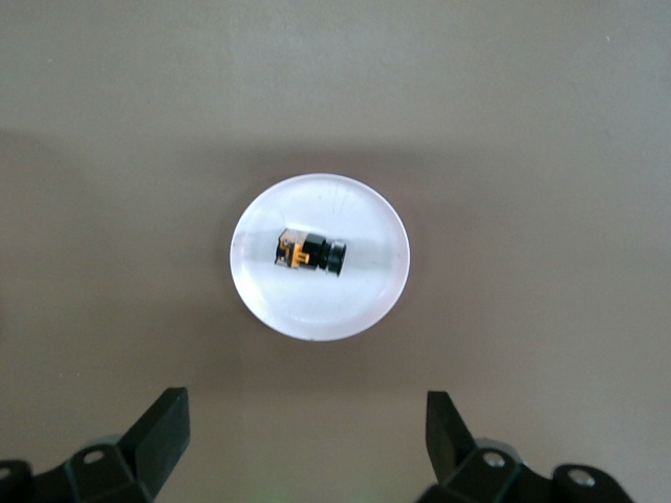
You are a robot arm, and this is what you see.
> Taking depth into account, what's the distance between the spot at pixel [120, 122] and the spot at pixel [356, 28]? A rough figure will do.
24 cm
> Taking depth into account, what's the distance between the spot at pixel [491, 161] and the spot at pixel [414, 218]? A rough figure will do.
9 cm
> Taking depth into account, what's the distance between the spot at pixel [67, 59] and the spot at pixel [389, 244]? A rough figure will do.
35 cm
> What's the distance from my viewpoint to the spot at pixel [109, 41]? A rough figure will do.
36 cm
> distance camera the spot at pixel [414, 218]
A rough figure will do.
43 cm
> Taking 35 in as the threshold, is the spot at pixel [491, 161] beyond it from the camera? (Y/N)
N
